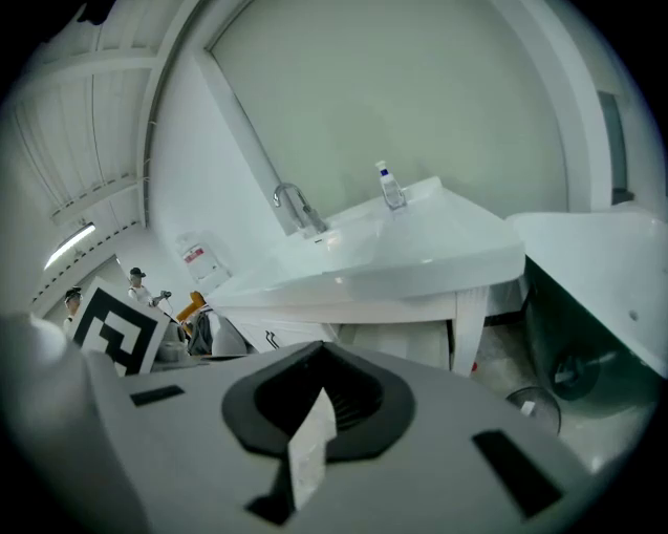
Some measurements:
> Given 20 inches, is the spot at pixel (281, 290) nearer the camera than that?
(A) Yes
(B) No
(A)
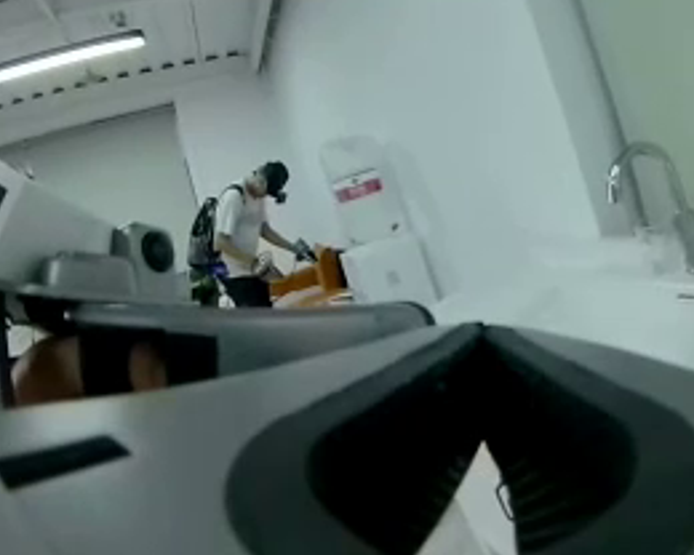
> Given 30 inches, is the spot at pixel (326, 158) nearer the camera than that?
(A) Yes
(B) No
(B)
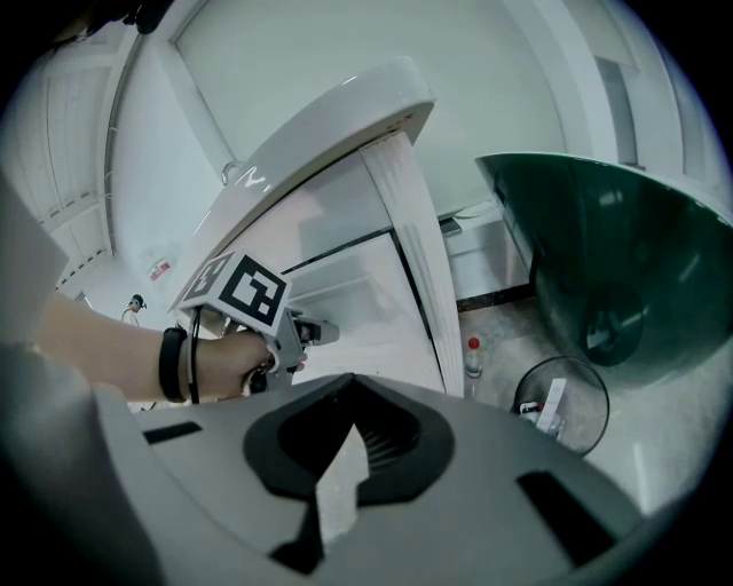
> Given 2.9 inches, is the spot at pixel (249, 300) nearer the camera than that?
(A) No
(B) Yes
(A)
